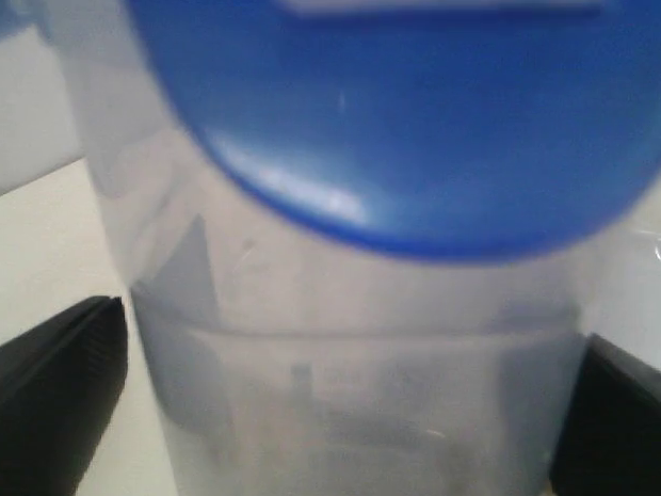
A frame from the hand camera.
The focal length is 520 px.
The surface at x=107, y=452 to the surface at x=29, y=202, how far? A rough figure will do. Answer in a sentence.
The surface at x=107, y=452 and the surface at x=29, y=202 sit about 0.26 m from each other.

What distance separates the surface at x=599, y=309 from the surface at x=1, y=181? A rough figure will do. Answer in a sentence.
The segment joining the surface at x=599, y=309 and the surface at x=1, y=181 has a length of 0.44 m.

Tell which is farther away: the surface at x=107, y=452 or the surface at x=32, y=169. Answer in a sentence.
In this photo, of the surface at x=107, y=452 and the surface at x=32, y=169, the more distant one is the surface at x=32, y=169.

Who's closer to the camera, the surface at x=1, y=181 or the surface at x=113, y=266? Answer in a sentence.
Of the surface at x=1, y=181 and the surface at x=113, y=266, the lower depth value goes to the surface at x=113, y=266.

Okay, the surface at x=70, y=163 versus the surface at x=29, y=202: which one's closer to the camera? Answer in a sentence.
Of the surface at x=70, y=163 and the surface at x=29, y=202, the lower depth value goes to the surface at x=29, y=202.

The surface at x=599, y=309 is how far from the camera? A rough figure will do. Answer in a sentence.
The surface at x=599, y=309 has a depth from the camera of 0.26 m.

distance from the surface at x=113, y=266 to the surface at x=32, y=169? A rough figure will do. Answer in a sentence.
The segment joining the surface at x=113, y=266 and the surface at x=32, y=169 has a length of 0.20 m.

